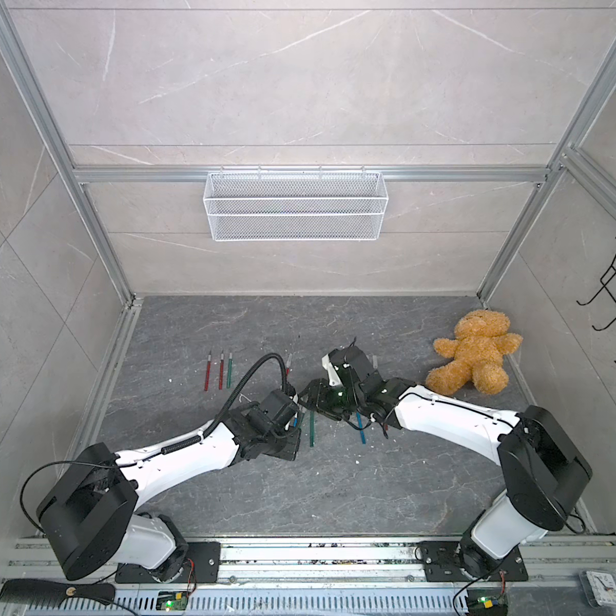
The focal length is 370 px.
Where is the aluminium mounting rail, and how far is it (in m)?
(255, 576), 0.743 m
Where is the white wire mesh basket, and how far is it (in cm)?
(237, 212), 89.6 cm
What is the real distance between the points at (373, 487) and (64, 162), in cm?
105.2
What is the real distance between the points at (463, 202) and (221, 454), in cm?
91.0
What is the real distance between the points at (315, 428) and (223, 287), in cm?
57.8
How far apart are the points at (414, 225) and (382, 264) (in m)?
0.160
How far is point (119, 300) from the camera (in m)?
1.243
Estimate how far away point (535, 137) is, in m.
0.893
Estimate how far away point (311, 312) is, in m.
1.194
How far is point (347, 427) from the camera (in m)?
0.946
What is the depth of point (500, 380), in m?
0.869
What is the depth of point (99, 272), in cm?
111.8
